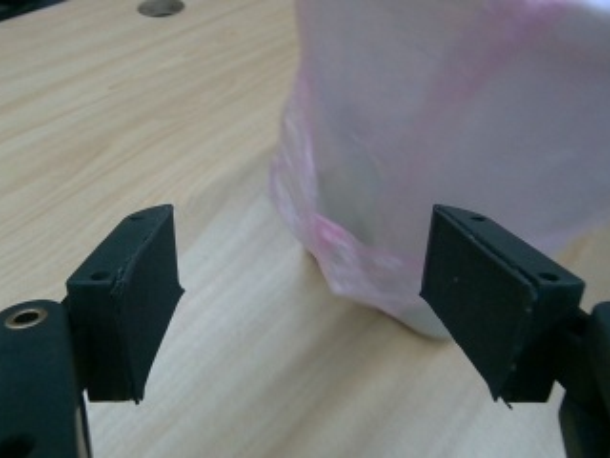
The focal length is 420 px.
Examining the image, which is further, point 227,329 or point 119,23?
point 119,23

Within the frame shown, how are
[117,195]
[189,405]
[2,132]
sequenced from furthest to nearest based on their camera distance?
[2,132], [117,195], [189,405]

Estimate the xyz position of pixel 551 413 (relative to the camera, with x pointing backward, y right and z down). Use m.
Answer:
(-0.191, 0.108, 0.081)

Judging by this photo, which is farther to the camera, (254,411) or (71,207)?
(71,207)

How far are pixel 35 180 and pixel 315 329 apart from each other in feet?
0.67

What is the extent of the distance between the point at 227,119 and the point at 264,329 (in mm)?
173

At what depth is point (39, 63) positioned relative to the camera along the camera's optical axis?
1.123 ft

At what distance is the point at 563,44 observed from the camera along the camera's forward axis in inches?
4.30

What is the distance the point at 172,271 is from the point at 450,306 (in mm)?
69

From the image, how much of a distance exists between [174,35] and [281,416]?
360 mm

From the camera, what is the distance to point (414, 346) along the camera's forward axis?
20.5cm

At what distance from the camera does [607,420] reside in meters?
0.07

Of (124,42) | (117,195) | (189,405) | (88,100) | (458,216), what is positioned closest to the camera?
(458,216)

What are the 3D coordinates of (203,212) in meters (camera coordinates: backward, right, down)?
(-0.248, -0.062, -0.010)

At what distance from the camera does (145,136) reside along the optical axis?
0.951ft

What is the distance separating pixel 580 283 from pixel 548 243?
8.0cm

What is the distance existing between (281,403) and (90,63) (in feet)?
1.08

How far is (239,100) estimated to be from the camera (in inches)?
12.83

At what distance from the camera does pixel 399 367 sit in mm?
198

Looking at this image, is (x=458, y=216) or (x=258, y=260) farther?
(x=258, y=260)

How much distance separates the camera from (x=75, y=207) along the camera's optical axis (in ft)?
0.80

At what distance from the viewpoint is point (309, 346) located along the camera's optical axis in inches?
7.87

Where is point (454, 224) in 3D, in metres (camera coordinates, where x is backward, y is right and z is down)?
(-0.099, 0.034, -0.001)
